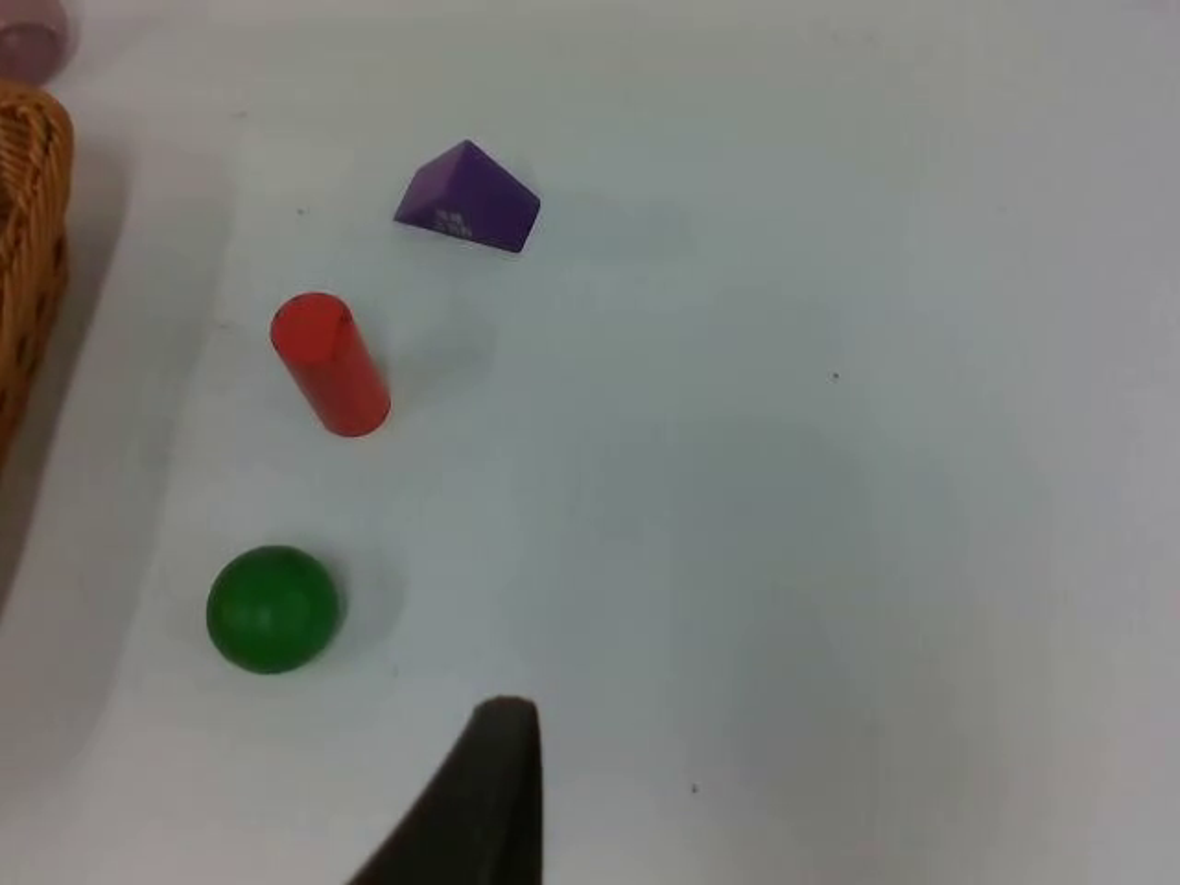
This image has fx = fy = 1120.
- To drag the red cylinder at (318, 342) toward the centre of the photo, which way should it be pulled, right or left?
= right
- Counting pixel columns from the left edge, does the green ball come before the middle column?
= yes
- As the camera sees it, on which side, left or right, is the green ball free to be touched without a sideways swipe also catching the purple block at (461, 194)?
= left
- Suppose a fan blew on the basket at (34, 124) from the side that faces away from the centre of the picture. Which way would it get pushed, right or left?
= right
